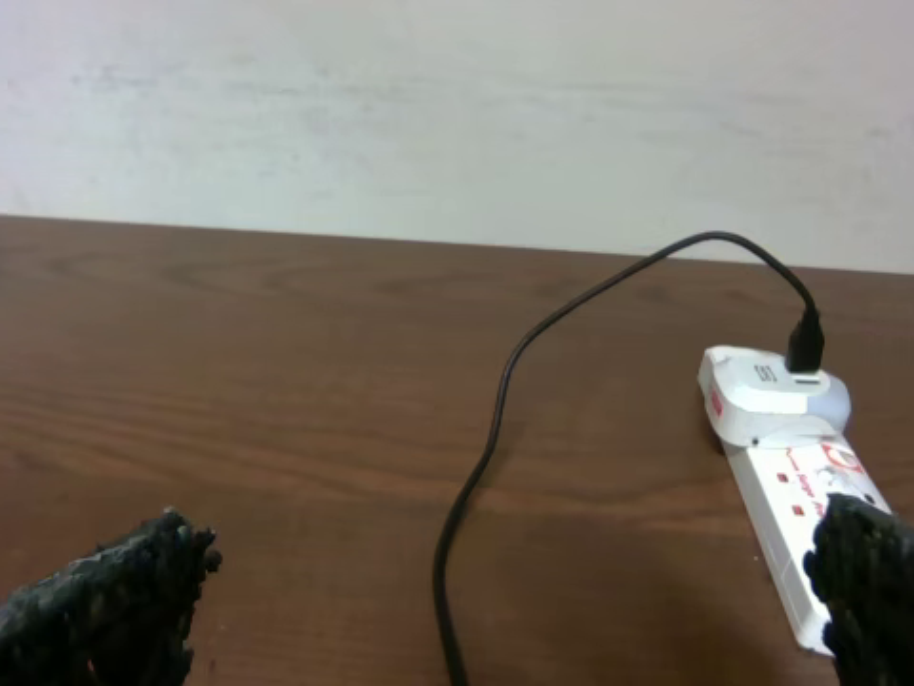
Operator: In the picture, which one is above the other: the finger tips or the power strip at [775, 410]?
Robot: the power strip at [775, 410]
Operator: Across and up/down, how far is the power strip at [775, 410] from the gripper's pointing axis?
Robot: 5.8 in to the right, 3.7 in down
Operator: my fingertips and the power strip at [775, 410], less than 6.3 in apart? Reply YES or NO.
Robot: NO
